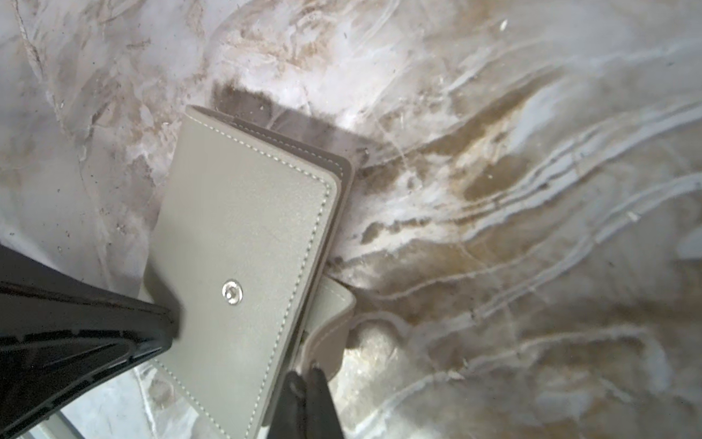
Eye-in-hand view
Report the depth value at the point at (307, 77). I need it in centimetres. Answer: about 13.7 cm
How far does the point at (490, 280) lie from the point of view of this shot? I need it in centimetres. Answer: about 11.9 cm
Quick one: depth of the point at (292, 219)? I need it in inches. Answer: about 4.5 in
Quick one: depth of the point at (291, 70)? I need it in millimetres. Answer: about 139 mm
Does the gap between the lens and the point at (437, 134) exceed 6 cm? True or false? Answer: true
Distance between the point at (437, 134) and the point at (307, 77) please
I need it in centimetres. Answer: about 5.4 cm
